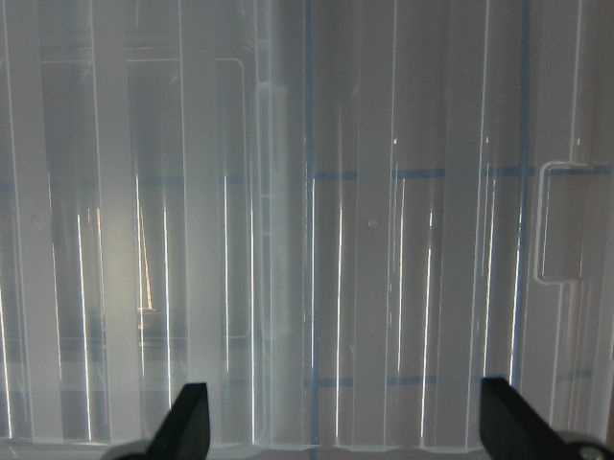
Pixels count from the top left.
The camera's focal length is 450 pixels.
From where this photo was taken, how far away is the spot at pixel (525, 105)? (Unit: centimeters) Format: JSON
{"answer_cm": 48.2}

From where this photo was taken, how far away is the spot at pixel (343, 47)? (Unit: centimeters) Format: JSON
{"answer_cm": 47.1}

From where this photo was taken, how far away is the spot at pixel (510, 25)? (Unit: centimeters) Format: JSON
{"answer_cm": 47.0}

